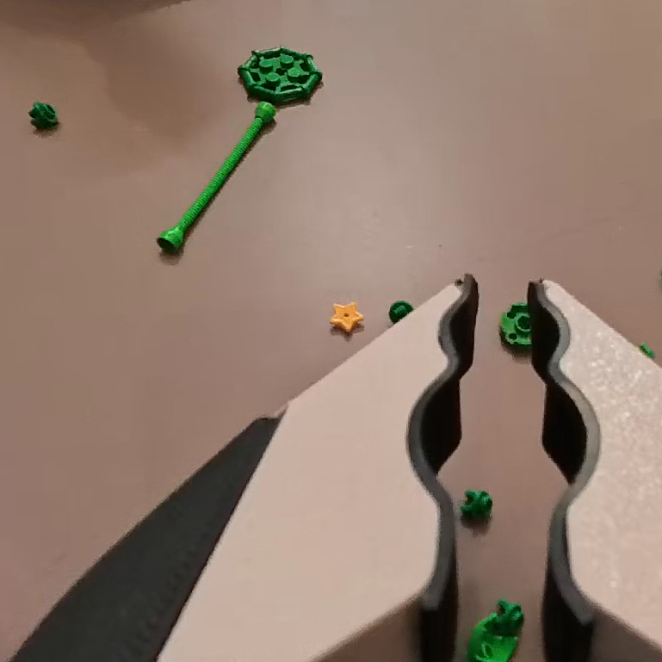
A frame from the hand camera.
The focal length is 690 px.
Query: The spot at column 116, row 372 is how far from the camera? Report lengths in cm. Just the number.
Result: 21.5
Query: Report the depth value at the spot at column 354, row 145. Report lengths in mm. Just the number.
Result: 258
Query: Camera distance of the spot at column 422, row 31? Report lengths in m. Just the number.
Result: 0.293
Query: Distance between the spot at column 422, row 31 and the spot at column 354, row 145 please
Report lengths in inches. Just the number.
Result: 2.9
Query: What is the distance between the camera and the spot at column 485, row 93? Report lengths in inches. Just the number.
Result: 10.7
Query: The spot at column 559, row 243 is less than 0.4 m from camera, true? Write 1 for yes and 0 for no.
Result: 1
